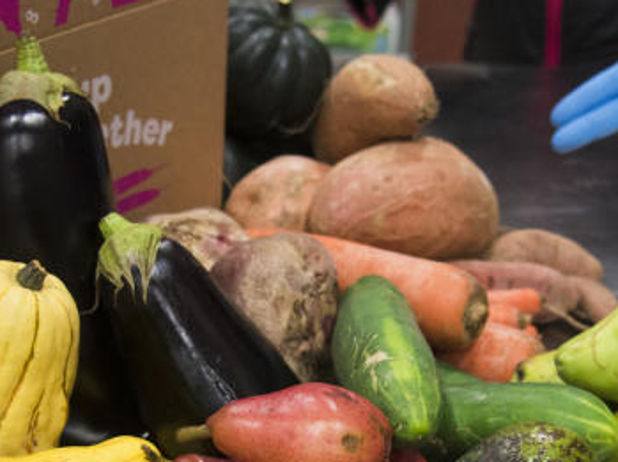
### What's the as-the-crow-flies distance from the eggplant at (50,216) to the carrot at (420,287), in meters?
0.262 meters.

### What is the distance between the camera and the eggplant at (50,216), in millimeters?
944 millimeters.

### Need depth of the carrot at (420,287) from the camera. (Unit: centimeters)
107.8 centimeters.

